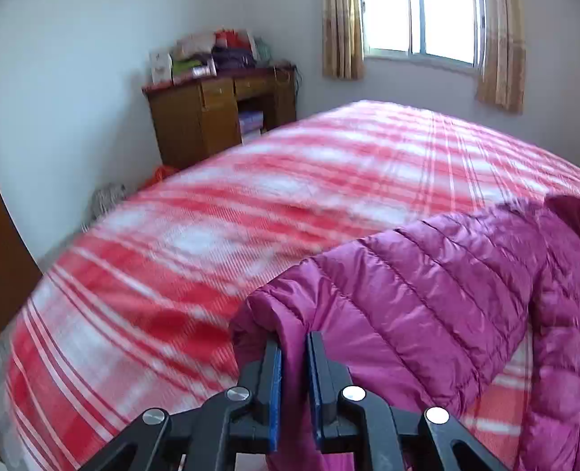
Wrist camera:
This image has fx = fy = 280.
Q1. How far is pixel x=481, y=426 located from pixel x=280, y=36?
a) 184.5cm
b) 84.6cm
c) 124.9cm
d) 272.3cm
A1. d

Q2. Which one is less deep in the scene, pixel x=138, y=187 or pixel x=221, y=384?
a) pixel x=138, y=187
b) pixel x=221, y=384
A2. b

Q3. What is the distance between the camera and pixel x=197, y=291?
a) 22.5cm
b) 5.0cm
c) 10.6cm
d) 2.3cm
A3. a

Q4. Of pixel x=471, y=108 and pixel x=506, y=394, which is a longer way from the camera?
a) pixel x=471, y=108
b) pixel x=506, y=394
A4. a

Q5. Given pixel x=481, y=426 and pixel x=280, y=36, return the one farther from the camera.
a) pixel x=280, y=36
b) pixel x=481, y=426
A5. a

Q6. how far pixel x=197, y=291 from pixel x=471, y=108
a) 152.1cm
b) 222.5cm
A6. b

